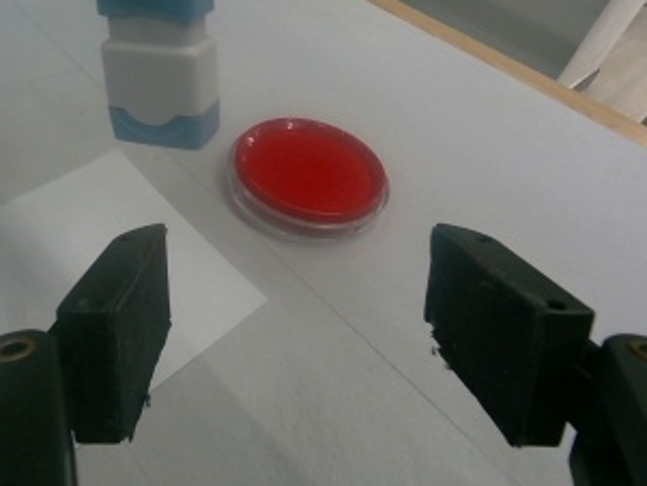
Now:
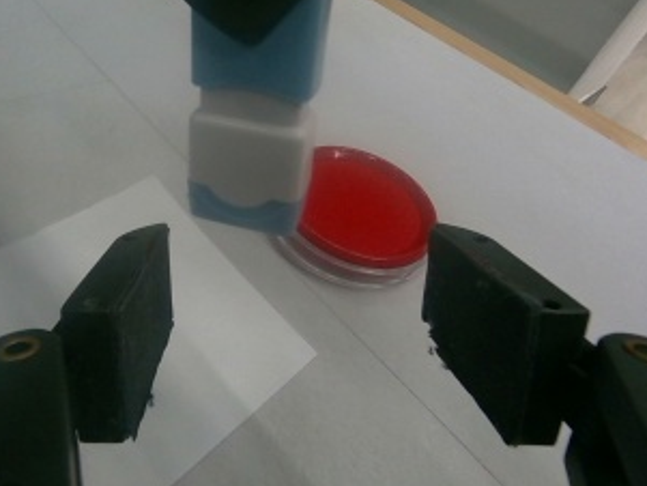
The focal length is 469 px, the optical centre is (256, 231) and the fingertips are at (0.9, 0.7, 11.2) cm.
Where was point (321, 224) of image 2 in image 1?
[275, 188]
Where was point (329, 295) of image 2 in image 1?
[283, 249]
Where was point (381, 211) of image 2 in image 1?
[334, 174]
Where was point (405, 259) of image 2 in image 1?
[356, 213]
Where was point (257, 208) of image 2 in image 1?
[166, 124]
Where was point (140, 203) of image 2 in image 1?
[106, 173]
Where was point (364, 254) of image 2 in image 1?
[317, 211]
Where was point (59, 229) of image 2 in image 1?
[29, 198]
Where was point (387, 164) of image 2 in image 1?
[343, 133]
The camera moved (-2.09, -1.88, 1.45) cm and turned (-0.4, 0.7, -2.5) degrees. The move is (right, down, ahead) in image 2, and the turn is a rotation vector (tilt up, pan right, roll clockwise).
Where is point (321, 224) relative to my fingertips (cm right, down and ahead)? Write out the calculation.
Match in image 1: (275, 188)
Lens distortion: small
With the camera's turn undone = (275, 188) rotated by (0.4, -0.7, 2.5) degrees = (271, 185)
Parallax in x = 271 - 321 = -50 px
Pixels from centre = 271 - 256 = 15 px
Depth = (focal length × move right - pixels from centre × move ahead) / parallax = (469 × (-2.09) - 15 × 1.45) / (-50) = (-980.21 - 21.75) / (-50) = -1001.96 / (-50) = 20.0 cm
Right of the camera = (x - centre x) × depth / focal length = (321 - 256) × 20.0 / 469 = 2.8 cm
Down from the camera = (y - centre y) × depth / focal length = (224 - 231) × 20.0 / 469 = -0.3 cm
From the fingertips = (right, down, depth) - fingertips = (2.8, -0.3, 20.0) - (0.9, 0.7, 11.2) = (1.9, -1.0, 8.8) cm
Between the fingers? no
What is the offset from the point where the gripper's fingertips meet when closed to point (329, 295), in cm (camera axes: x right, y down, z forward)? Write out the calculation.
Match in image 1: (283, 249)
Lens distortion: small
With the camera's turn undone = (283, 249) rotated by (0.4, -0.7, 2.5) degrees = (277, 247)
Parallax in x = 277 - 329 = -52 px
Pixels from centre = 277 - 256 = 21 px
Depth = (focal length × move right - pixels from centre × move ahead) / parallax = (469 × (-2.09) - 21 × 1.45) / (-52) = (-980.21 - 30.45) / (-52) = -1010.66 / (-52) = 19.4 cm
Right of the camera = (x - centre x) × depth / focal length = (329 - 256) × 19.4 / 469 = 3.0 cm
Down from the camera = (y - centre y) × depth / focal length = (295 - 231) × 19.4 / 469 = 2.6 cm
From the fingertips = (right, down, depth) - fingertips = (3.0, 2.6, 19.4) - (0.9, 0.7, 11.2) = (2.1, 1.9, 8.2) cm
Between the fingers? no
